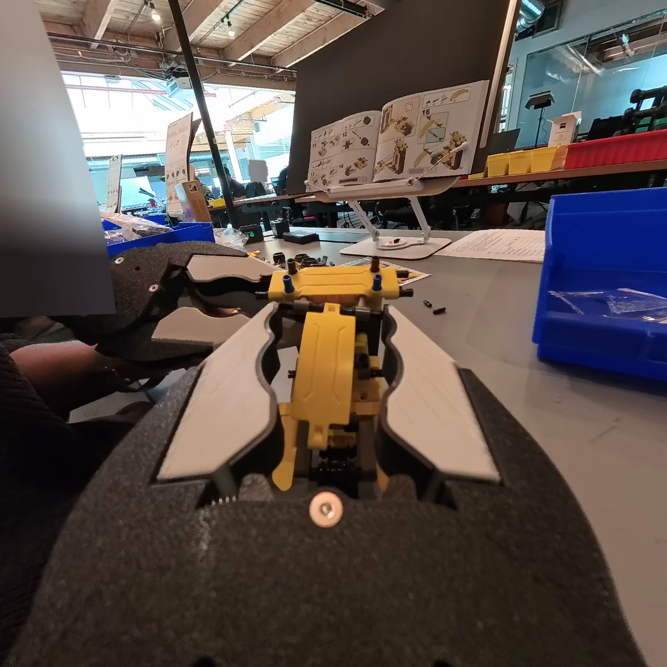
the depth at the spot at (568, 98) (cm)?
487.5 cm
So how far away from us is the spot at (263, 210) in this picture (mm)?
3082 mm
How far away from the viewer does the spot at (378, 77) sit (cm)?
50.8 cm
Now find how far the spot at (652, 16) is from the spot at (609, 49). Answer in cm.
49.4 cm
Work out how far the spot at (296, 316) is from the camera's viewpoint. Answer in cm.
15.5 cm
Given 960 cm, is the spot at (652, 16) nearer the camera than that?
yes
